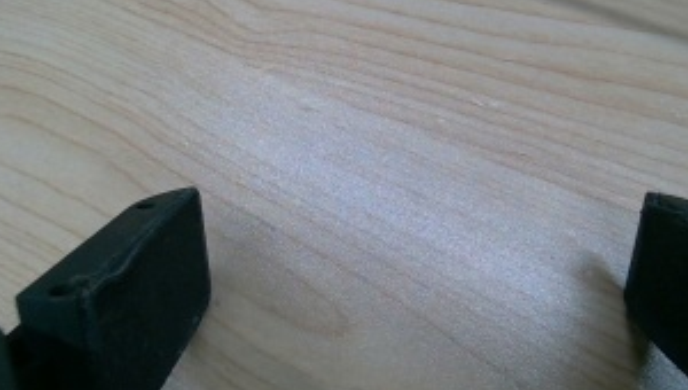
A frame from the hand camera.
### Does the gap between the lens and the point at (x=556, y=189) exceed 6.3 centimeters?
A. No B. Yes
B

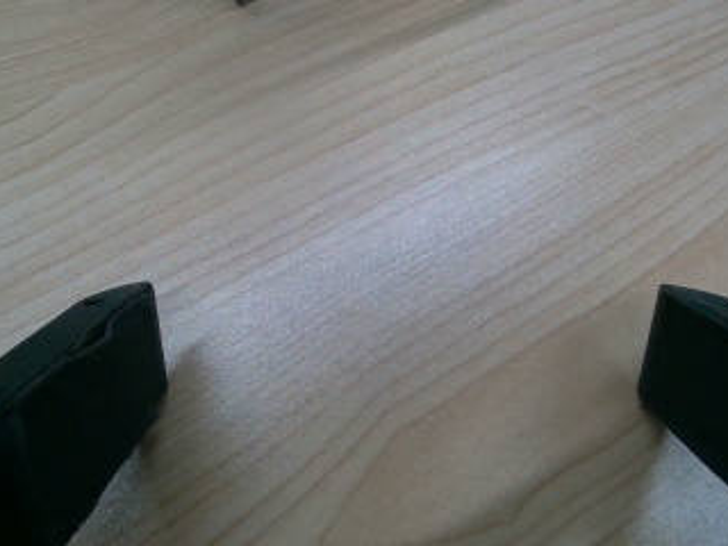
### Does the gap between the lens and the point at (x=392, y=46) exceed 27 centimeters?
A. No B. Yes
A

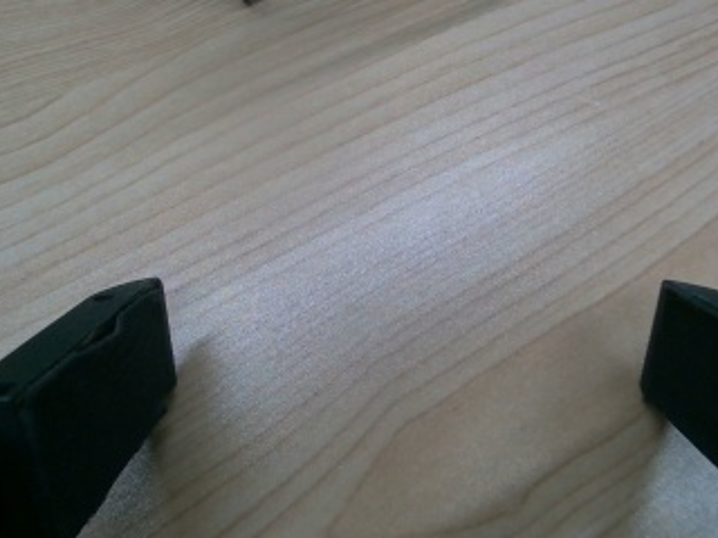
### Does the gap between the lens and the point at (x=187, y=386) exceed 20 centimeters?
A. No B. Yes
A

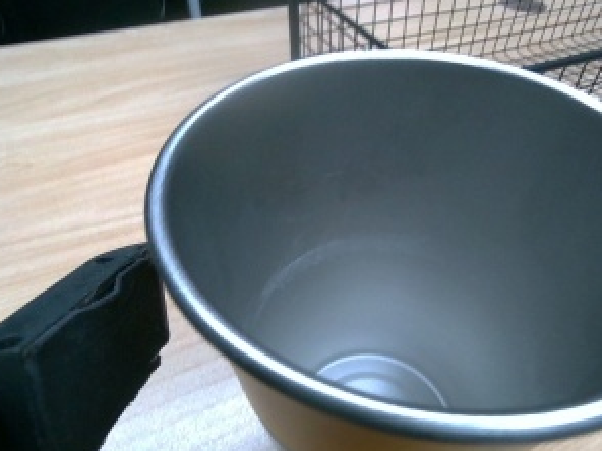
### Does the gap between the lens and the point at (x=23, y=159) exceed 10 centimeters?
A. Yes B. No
A

